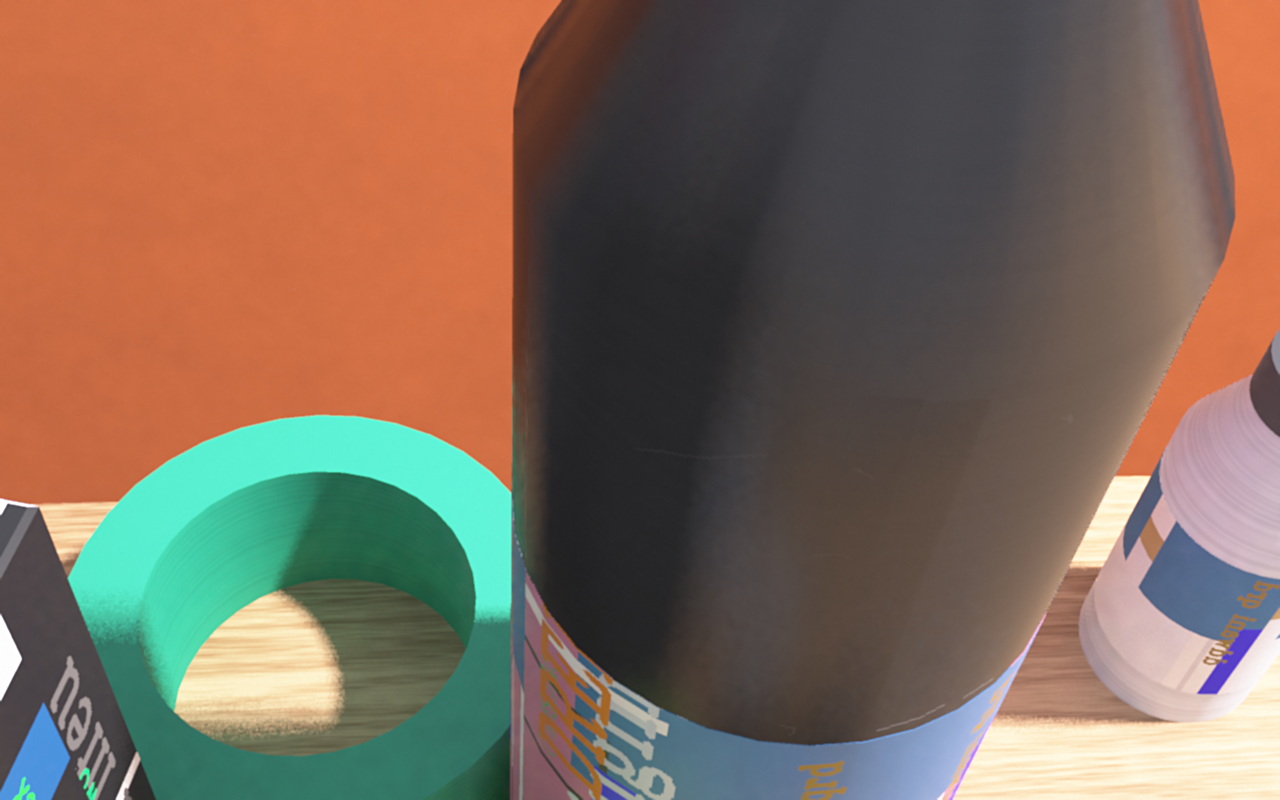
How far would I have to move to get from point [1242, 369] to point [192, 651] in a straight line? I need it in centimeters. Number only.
67.2
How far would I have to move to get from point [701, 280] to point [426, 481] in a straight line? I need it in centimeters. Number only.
22.6
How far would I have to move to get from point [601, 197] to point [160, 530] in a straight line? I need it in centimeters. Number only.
23.0
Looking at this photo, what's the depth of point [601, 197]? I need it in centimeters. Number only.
16.7
